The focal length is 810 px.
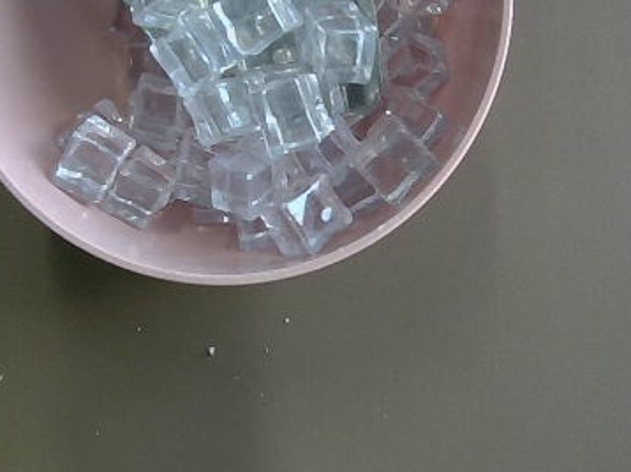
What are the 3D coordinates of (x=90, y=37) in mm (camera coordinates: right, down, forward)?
(-98, -86, 358)

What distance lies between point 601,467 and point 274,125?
0.713 feet

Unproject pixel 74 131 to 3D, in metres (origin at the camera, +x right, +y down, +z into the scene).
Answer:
(-0.092, -0.040, 0.316)

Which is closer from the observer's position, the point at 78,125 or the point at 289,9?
the point at 289,9

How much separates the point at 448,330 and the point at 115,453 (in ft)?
0.541

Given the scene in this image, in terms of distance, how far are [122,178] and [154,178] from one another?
0.48 inches

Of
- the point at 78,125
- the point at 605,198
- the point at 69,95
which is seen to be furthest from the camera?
the point at 605,198

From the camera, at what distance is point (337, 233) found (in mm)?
300

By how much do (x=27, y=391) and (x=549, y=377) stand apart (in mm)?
242

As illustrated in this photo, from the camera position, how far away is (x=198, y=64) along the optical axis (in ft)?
0.971

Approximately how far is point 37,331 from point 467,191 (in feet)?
0.692

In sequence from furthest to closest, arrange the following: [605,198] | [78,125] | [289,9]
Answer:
1. [605,198]
2. [78,125]
3. [289,9]

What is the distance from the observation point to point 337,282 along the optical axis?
376mm

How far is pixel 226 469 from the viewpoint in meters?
0.378

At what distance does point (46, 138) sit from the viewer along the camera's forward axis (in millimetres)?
323

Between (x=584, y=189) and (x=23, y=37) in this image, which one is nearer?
(x=23, y=37)

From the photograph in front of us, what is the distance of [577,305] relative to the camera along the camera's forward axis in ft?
1.207

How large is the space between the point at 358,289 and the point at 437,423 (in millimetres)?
71

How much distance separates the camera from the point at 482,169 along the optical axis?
373 millimetres

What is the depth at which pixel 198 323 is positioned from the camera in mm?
380

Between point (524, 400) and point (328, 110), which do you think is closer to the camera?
point (328, 110)

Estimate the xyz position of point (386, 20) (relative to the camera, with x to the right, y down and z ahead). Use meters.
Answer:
(0.029, -0.087, 0.327)

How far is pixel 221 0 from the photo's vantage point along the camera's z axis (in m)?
0.290
